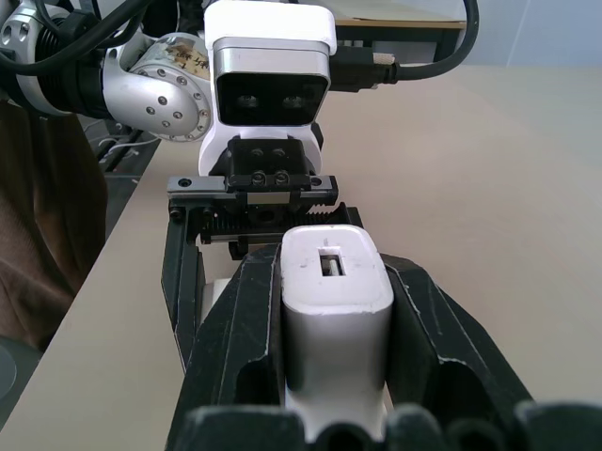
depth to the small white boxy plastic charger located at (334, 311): 6.9 centimeters
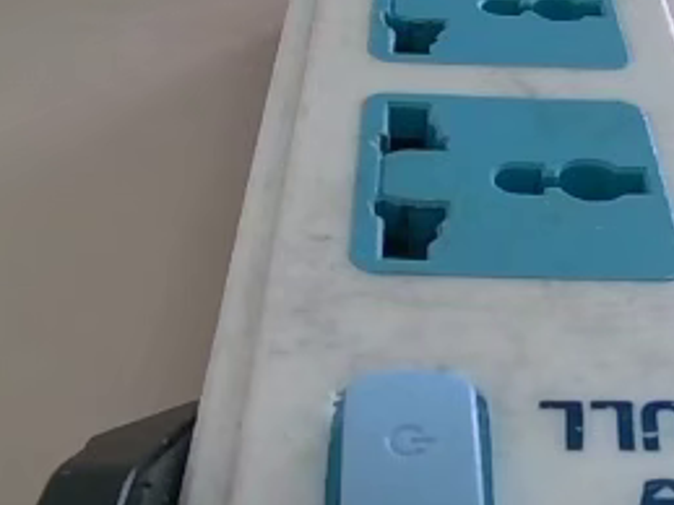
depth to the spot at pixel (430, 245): 10.3 centimeters
